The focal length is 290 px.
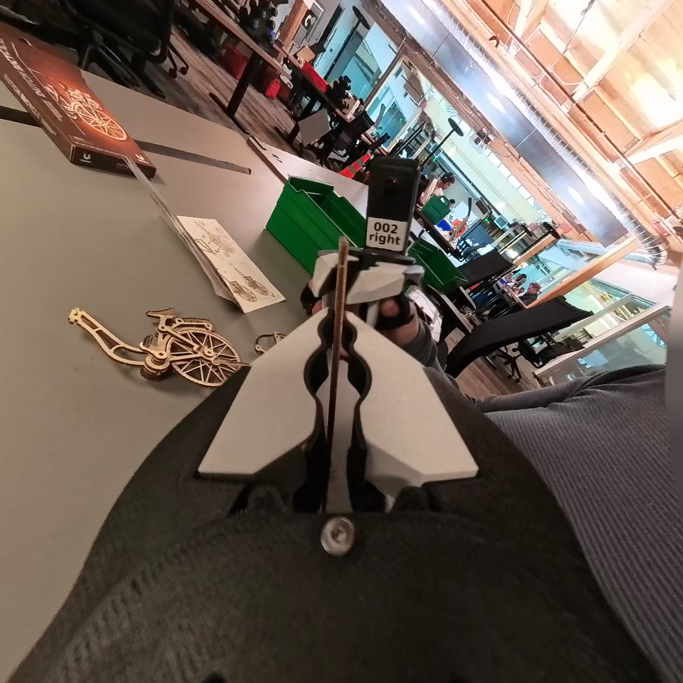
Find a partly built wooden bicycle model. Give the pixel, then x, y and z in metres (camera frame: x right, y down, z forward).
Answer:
(177, 347), at (-0.147, 0.006, 0.258)

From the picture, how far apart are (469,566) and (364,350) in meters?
0.068

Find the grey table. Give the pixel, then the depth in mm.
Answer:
(74, 406), 190 mm

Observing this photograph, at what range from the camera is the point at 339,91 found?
3.807 metres

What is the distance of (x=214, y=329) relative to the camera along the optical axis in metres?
0.307

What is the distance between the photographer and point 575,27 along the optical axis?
389.7 cm

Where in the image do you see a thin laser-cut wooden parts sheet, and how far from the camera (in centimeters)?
(338, 295), 12.4 centimeters

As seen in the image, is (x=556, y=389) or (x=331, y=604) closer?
(x=331, y=604)

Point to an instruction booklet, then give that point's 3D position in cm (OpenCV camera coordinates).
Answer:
(229, 258), at (-15.6, -11.5, 39.7)

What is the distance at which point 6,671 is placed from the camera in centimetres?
12.2

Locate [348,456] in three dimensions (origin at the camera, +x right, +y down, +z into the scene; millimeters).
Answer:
(8, 130, 322)

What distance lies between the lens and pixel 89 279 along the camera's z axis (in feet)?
0.818

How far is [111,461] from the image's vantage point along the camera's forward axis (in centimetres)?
18.5

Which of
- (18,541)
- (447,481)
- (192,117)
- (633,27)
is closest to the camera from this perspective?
(447,481)

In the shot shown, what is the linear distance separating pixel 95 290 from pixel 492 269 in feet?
7.618

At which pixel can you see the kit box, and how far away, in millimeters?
[74,103], 347 millimeters

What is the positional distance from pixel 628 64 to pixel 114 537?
627.5 centimetres

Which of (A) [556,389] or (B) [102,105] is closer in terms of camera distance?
(A) [556,389]

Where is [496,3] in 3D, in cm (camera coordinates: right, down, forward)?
(241.1, -527.9, 446.9)

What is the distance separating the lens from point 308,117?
3.860 m

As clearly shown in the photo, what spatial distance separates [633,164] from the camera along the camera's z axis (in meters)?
4.205

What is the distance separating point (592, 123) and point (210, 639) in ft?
21.963
